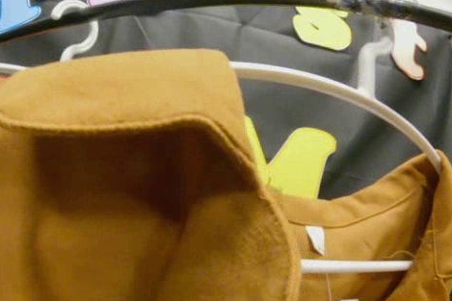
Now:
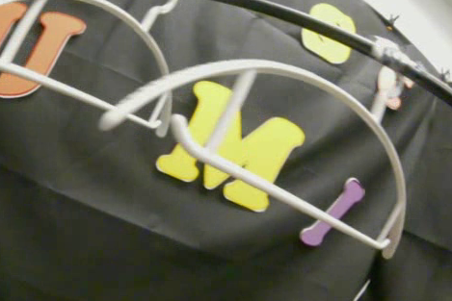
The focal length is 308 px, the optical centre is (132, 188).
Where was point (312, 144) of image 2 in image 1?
[346, 147]
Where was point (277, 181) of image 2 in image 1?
[321, 196]
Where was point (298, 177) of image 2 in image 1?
[343, 186]
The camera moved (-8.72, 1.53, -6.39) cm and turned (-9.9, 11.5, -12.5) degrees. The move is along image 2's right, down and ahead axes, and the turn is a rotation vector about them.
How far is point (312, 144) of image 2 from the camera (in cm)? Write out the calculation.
In image 1: (346, 147)
Lens distortion: too large to triangulate
Estimated depth ≈ 75.3 cm
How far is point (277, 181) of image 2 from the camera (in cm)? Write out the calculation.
In image 1: (321, 196)
Lens distortion: too large to triangulate
Estimated depth ≈ 78.6 cm
